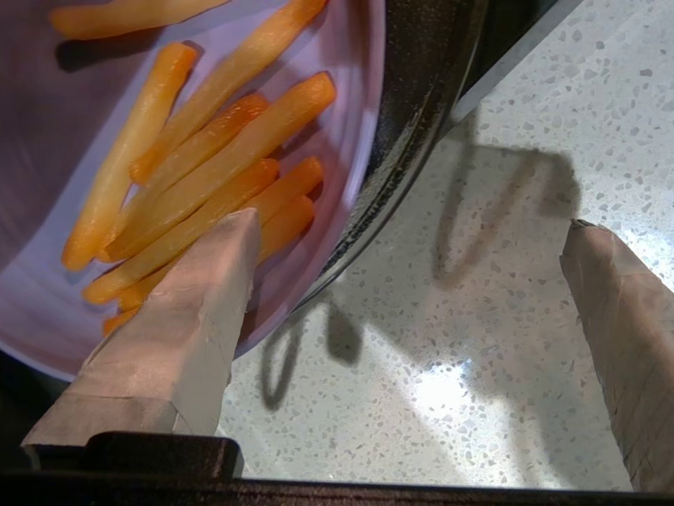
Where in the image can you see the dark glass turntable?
[412, 105]

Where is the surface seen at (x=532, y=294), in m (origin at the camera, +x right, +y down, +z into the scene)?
(0.078, 0.017, 0.175)

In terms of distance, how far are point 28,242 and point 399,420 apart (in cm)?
17.3

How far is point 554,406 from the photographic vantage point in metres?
0.18

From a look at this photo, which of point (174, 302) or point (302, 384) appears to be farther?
point (302, 384)

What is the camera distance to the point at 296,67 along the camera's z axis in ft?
0.49

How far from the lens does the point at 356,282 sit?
202 millimetres

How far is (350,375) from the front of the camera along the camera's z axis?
209 millimetres

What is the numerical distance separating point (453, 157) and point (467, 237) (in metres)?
0.03

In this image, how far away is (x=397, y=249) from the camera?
0.19 metres

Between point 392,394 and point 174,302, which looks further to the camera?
point 392,394

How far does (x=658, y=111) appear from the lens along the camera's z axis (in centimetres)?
15.0

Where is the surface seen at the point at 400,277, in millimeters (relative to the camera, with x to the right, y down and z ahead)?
(28, 10, 193)

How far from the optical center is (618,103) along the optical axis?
0.15 meters

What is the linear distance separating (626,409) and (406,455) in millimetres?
138

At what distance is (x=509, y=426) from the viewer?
18.8 cm

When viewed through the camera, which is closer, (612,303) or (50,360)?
(612,303)

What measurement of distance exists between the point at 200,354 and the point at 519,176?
0.14 metres
